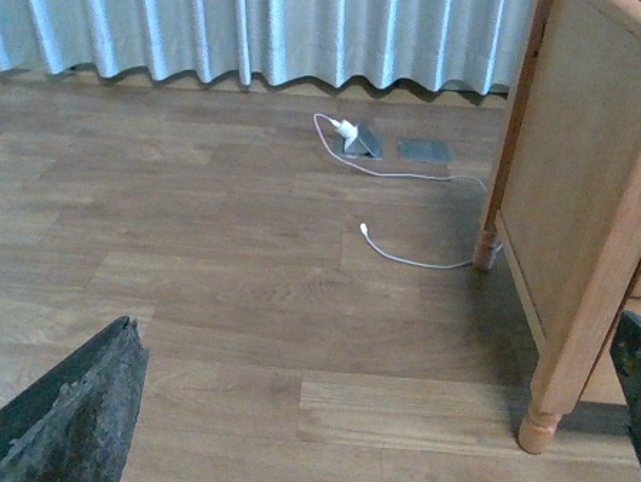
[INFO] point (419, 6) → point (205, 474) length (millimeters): 1357
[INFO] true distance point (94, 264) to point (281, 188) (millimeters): 416
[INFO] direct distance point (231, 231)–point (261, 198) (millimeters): 131
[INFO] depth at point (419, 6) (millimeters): 1569
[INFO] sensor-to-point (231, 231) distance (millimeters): 1080
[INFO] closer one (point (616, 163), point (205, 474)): point (616, 163)
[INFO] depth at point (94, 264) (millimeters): 985
